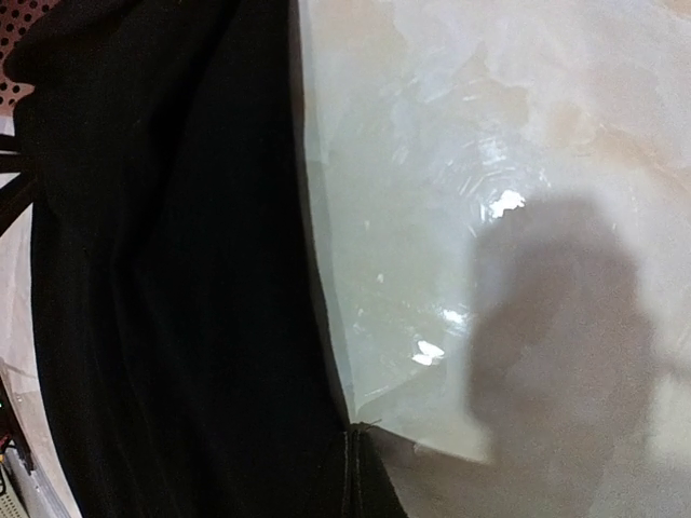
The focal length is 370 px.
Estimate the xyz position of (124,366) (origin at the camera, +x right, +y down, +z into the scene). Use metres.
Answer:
(-0.104, 0.051, 0.146)

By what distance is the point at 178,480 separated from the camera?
13.1 centimetres

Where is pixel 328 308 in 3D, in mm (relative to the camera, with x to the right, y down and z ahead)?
(-5, 14, 100)

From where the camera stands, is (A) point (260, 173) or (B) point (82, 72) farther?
(B) point (82, 72)

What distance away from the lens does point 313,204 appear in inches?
4.01

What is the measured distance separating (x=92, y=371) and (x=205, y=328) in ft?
0.352

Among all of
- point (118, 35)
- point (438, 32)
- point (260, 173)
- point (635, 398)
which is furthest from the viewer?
point (118, 35)

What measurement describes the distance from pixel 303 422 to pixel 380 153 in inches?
3.15

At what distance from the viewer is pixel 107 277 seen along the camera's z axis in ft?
0.478

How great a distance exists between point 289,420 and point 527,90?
11.3cm

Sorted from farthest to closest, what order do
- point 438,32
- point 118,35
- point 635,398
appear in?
point 118,35 > point 438,32 > point 635,398

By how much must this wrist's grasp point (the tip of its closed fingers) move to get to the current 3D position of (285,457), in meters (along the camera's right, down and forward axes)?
(-0.021, 0.012, 0.013)

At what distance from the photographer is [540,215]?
0.075m

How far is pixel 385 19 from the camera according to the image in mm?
91

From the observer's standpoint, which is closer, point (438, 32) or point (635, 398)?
point (635, 398)

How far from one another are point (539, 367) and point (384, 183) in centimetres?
5.9

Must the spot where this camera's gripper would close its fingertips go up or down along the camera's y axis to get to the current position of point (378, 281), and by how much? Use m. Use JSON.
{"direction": "up", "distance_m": 0.047}

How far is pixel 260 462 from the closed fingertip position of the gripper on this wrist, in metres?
0.039

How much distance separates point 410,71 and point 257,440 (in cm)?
12.2

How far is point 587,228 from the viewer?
0.070 meters

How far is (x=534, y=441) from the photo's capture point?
2.93 inches

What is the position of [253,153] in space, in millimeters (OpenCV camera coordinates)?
(-30, -33, 111)

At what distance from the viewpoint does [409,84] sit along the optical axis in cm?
8.8

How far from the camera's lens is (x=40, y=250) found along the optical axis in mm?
187

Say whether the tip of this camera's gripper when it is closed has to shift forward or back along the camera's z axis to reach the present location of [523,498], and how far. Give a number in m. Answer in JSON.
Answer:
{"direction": "back", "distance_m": 0.019}

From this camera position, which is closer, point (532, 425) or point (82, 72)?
point (532, 425)

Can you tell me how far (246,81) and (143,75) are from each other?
6.4 centimetres
